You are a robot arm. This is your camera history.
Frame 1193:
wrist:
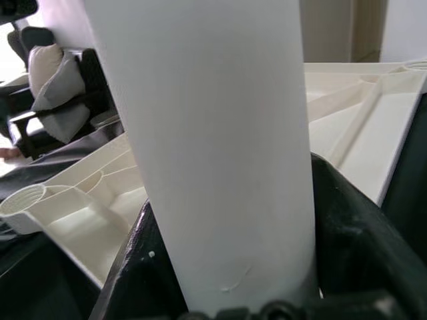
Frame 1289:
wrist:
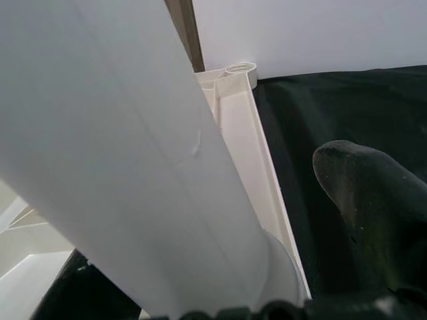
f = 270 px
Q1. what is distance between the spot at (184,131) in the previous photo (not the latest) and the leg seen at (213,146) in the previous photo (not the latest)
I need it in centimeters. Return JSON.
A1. {"result_cm": 0.6}

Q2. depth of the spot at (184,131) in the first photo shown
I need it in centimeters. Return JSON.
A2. {"result_cm": 5.2}

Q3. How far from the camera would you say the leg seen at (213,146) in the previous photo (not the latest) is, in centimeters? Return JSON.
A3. {"result_cm": 5.2}

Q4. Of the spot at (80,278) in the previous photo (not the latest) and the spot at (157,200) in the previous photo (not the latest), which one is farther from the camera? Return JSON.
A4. {"result": "spot at (80,278) in the previous photo (not the latest)"}

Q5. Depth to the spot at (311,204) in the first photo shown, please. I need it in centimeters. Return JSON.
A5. {"result_cm": 6.1}

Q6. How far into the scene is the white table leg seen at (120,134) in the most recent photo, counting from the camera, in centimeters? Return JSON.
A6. {"result_cm": 6.0}

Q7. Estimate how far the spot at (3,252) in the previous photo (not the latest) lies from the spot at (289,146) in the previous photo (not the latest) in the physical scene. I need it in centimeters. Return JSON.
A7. {"result_cm": 28.4}

